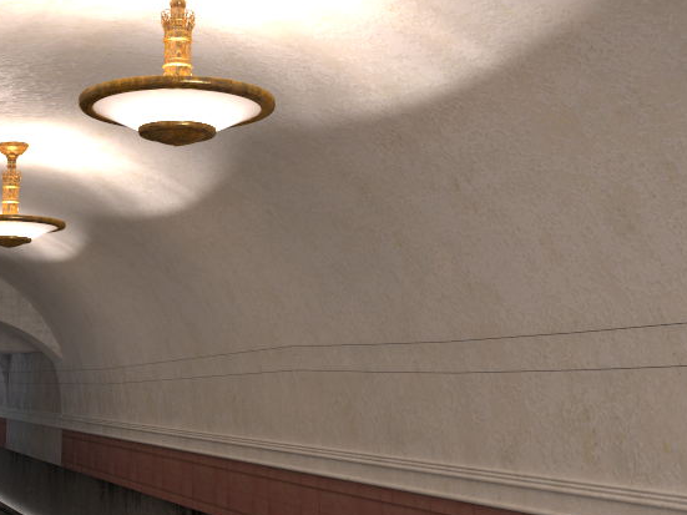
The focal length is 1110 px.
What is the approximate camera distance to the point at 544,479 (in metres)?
7.50

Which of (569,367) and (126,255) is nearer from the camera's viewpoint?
(569,367)

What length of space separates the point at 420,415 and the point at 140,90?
449 cm

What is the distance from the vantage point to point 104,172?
35.1 feet

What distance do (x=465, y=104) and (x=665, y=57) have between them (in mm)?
1474

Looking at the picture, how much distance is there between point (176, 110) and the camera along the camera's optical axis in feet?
17.5

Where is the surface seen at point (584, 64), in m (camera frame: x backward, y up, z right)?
(-5.56, 0.97, 1.20)

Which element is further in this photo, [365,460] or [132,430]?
[132,430]

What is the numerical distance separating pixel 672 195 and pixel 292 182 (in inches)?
142

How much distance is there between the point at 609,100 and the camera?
5668 mm

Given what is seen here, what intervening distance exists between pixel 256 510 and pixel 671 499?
20.4ft

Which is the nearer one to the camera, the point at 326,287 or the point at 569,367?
the point at 569,367

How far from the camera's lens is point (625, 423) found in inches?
267

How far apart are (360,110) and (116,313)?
902 cm

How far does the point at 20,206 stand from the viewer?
13.2m

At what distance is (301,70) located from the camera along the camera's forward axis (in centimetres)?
698

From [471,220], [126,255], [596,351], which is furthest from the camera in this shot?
[126,255]

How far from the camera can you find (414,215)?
7831mm

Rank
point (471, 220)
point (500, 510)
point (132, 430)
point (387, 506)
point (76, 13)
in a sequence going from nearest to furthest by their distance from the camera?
1. point (76, 13)
2. point (471, 220)
3. point (500, 510)
4. point (387, 506)
5. point (132, 430)

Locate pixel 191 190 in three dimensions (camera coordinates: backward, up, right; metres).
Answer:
(-10.13, 0.62, -1.40)

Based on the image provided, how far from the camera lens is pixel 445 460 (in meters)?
8.58

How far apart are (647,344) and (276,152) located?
128 inches

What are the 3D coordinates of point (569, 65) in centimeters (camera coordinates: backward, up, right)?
(-564, 97, 114)
